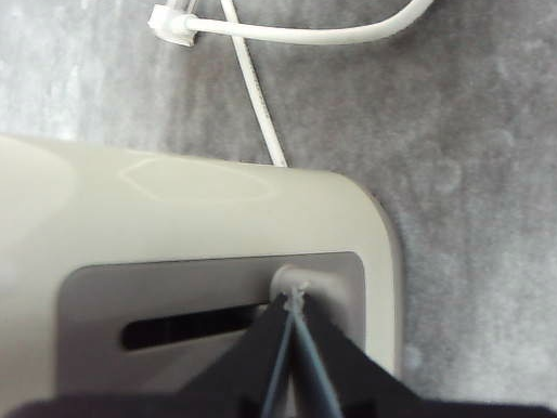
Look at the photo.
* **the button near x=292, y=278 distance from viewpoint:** 153 mm
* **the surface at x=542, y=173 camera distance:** 179 mm
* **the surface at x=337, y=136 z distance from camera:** 255 mm
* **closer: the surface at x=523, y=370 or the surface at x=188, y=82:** the surface at x=523, y=370
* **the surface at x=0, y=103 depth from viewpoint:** 735 mm
